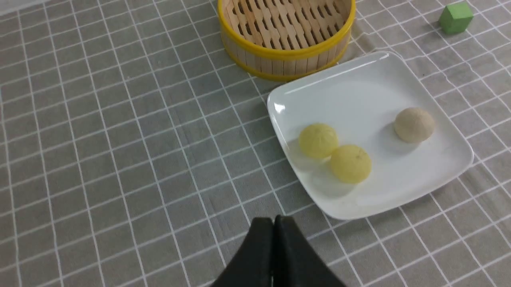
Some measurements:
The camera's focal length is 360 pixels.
Do you think the beige bun or the plate is closer to the camera? Answer: beige bun
What's the grasp width for the yellow bun (inches)? Round it. Leave out the unit. Answer: 2
Distance from the beige bun @ [414, 124] to the yellow bun @ [317, 140] (inches)? Round it. Leave out the unit. Answer: 5
